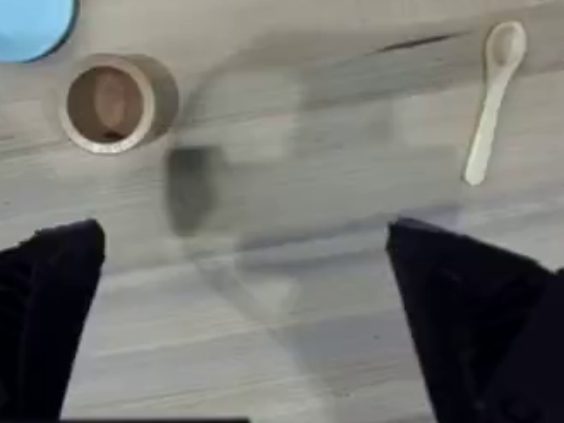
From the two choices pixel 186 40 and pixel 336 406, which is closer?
pixel 186 40

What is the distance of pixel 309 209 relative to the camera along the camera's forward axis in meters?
0.432

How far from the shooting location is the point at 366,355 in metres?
0.452

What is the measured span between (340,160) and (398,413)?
0.617 ft

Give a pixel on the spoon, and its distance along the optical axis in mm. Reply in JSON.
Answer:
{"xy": [494, 77], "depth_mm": 428}

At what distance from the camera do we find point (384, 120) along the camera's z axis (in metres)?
0.428

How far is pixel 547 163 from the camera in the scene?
0.445 metres

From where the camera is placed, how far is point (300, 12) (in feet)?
1.350

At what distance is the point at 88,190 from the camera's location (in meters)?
0.415

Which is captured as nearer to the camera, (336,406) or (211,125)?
(211,125)

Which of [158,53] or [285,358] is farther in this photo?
[285,358]

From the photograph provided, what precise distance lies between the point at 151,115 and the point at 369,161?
155mm

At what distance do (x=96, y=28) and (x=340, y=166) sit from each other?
0.186m

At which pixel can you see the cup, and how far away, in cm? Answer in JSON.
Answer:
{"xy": [108, 103], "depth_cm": 37.8}

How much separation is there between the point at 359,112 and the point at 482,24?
0.330 feet

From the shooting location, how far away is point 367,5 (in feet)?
1.363

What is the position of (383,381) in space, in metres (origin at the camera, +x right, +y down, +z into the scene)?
(0.071, 0.121, 0.456)

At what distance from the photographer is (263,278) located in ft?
1.430

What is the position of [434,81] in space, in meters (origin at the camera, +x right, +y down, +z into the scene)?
(0.102, -0.088, 0.428)
